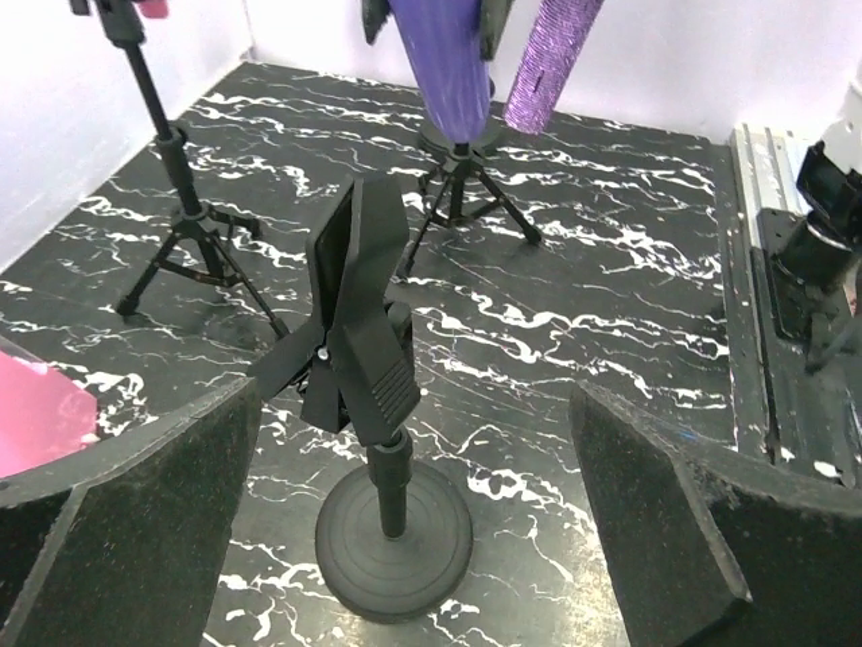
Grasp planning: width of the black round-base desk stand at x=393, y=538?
Around 10.8 cm
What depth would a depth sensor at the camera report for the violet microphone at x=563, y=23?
Around 34.7 cm
